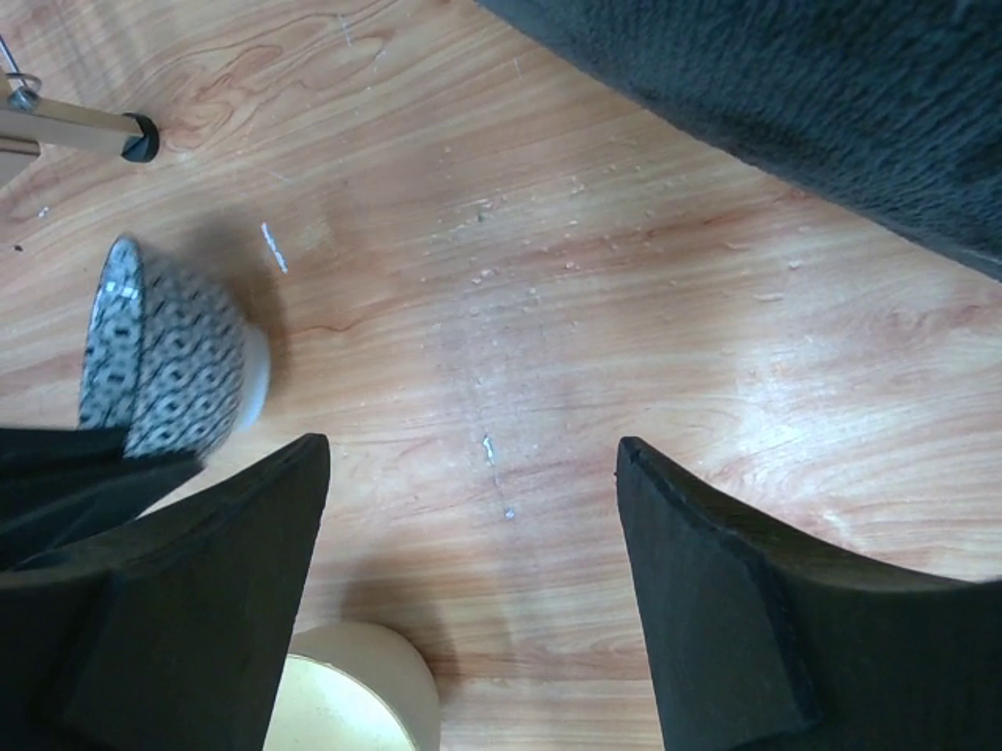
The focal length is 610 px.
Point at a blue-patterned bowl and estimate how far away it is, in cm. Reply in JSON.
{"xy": [176, 363], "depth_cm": 23.1}
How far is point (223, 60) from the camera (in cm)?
28.3
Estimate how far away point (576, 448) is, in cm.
26.8
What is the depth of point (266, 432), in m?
0.322
